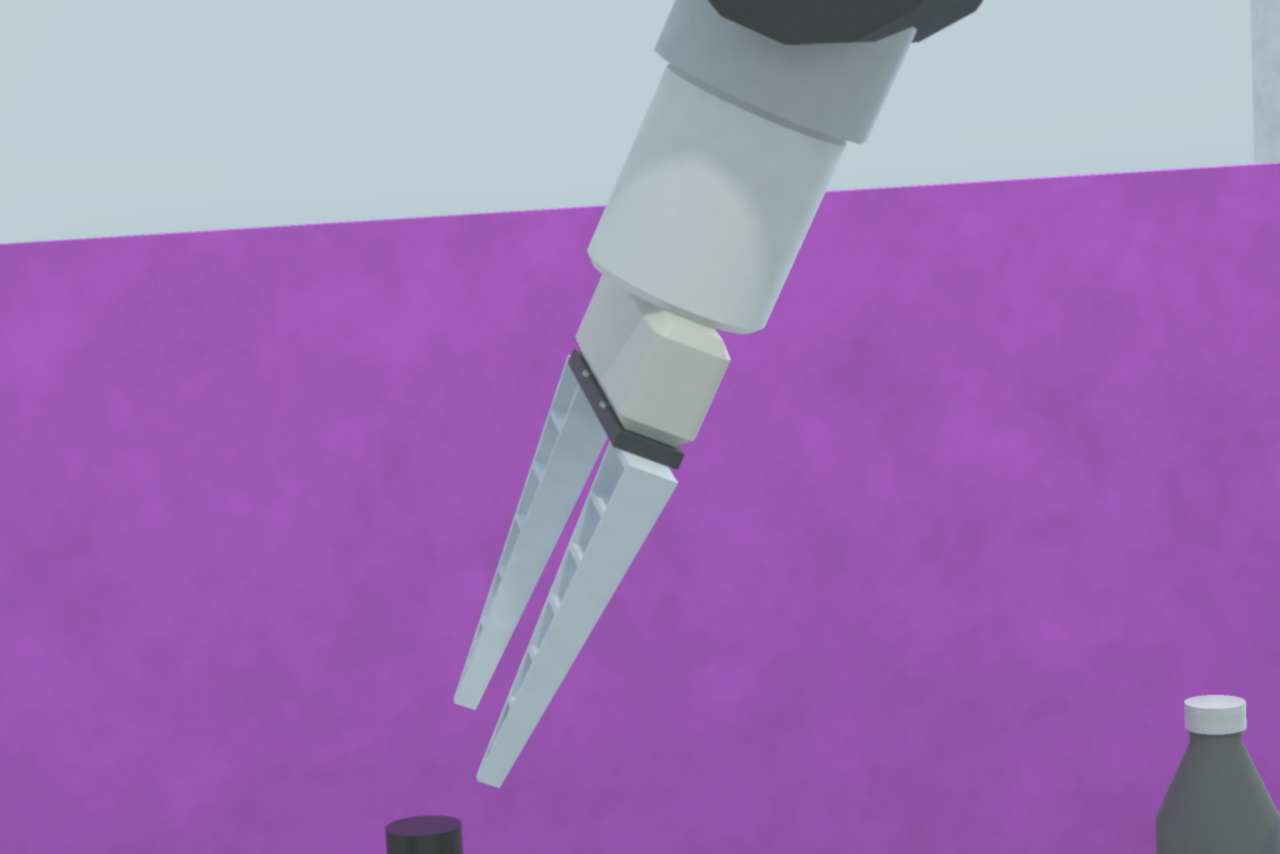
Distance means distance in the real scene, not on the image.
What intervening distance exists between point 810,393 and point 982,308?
11.8 cm

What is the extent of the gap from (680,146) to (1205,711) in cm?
60.1

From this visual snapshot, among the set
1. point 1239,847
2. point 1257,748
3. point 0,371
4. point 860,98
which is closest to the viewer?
point 860,98

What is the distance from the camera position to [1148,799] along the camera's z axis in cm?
168.6

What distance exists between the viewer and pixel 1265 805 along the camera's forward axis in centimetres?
134.8

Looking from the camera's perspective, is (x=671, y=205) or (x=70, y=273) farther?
(x=70, y=273)

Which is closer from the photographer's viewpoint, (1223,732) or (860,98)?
(860,98)

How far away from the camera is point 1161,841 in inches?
53.52

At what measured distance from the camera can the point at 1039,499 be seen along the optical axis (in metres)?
1.644

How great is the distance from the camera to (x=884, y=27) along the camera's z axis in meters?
0.818

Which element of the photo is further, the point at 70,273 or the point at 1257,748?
the point at 1257,748

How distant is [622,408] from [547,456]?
0.104m

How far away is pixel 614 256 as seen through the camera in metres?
0.870

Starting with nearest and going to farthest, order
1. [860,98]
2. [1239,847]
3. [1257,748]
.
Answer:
1. [860,98]
2. [1239,847]
3. [1257,748]

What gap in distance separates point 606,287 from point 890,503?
2.358 ft

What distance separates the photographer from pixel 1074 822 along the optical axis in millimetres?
1673

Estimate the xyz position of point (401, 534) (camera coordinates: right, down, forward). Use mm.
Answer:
(-133, 60, 1530)

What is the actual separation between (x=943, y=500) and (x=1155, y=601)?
157 millimetres

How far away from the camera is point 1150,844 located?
5.545 ft

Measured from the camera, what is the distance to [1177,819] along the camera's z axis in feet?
4.426

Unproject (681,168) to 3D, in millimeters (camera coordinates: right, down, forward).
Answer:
(13, -81, 857)

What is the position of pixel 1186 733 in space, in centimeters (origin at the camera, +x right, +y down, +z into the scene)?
(33.7, 18.9, 169.0)

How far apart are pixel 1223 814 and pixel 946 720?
319 millimetres
